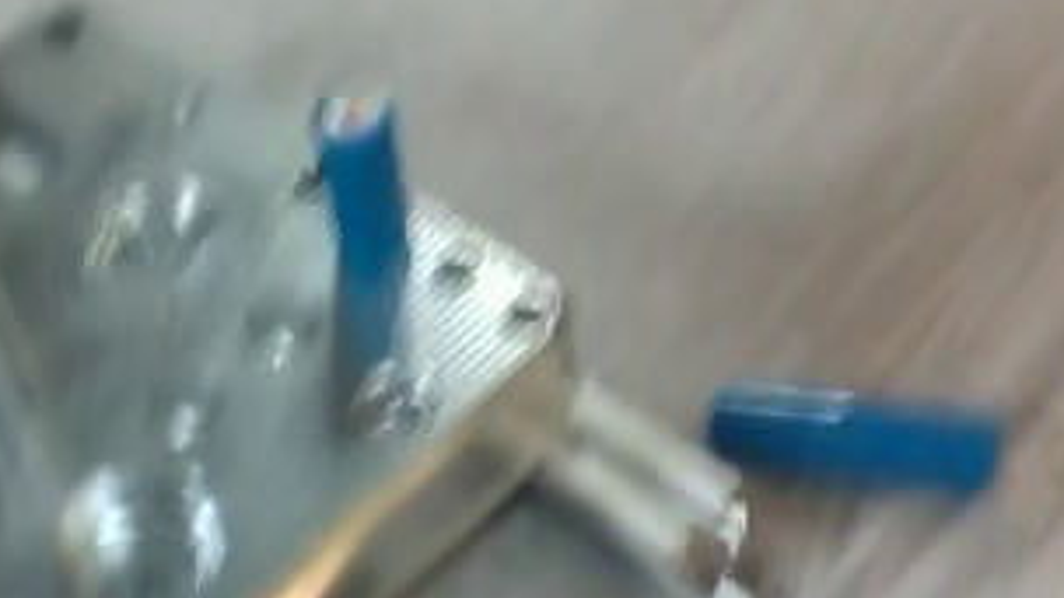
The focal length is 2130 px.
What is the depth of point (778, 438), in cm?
50.3
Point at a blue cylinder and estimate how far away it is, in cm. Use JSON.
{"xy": [355, 127], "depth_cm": 45.6}
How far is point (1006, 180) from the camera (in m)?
0.55
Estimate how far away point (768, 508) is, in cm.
50.7
